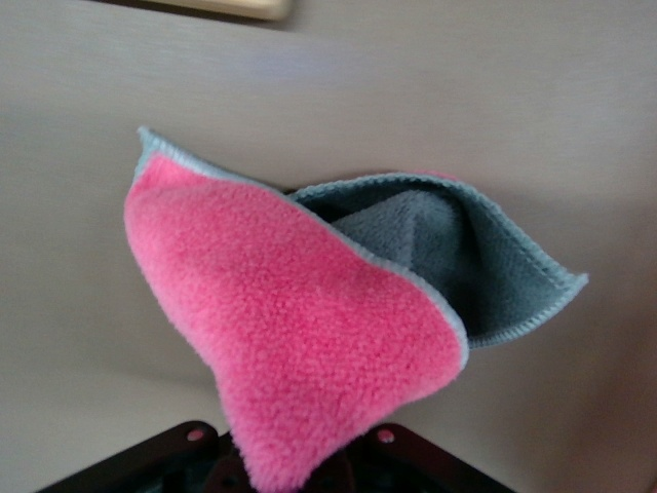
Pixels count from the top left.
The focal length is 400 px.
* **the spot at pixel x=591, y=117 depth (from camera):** 15.7 cm
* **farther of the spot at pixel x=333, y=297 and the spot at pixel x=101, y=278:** The spot at pixel x=101, y=278
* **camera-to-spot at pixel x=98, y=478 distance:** 9.2 cm
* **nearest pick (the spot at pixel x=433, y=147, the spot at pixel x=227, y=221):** The spot at pixel x=227, y=221
